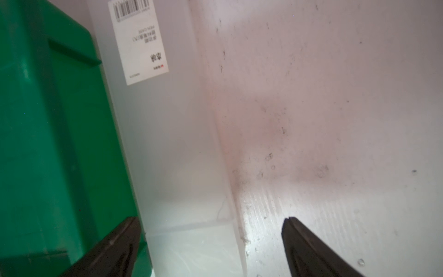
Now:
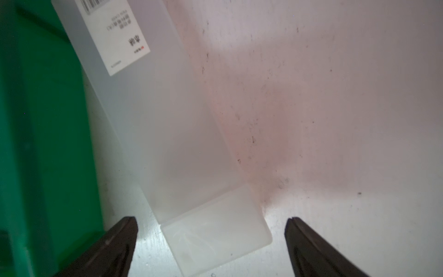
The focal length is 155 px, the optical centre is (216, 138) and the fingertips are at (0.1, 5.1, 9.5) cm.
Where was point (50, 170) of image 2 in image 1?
[95, 188]
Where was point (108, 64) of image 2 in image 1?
[127, 74]
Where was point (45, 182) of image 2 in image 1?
[92, 200]
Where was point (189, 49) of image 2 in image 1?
[205, 50]
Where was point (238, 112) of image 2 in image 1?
[264, 104]
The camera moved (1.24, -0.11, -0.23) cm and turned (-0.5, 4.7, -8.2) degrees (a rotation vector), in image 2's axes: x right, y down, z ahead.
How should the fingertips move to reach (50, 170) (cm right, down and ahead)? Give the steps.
Match in image 1: (95, 188)
Lens distortion: small
With the camera's turn undone = (95, 188) rotated by (0.5, -4.7, 8.2) degrees = (67, 170)
Shift in x = 67 - 50 = 17 px
Pixels from centre = 67 - 216 = -149 px
Depth = (focal length * move right - pixels from centre * move ahead) / shift = (155 * 1.24 - (-149) * (-0.23)) / 17 = (192.2 - 34.27) / 17 = 157.93 / 17 = 9.3 cm
Right of the camera = (x - centre x) * depth / focal length = (50 - 216) * 9.3 / 155 = -10.0 cm
Down from the camera = (y - centre y) * depth / focal length = (170 - 138) * 9.3 / 155 = 1.9 cm
Offset = (right, down, depth) - fingertips = (-10.0, 1.9, 9.3) - (0.1, 5.1, 9.5) = (-10.1, -3.2, -0.2) cm
Is that point where the fingertips would close? no
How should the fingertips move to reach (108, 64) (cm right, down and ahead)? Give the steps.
Match in image 1: (127, 74)
Lens distortion: small, but non-square pixels can throw off triangulation
Estimated depth ~ 11.1 cm
Right of the camera ~ -7.7 cm
Down from the camera ~ -5.0 cm
Offset = (right, down, depth) - fingertips = (-7.7, -5.0, 11.1) - (0.1, 5.1, 9.5) = (-7.8, -10.1, 1.6) cm
Is that point where the fingertips would close? no
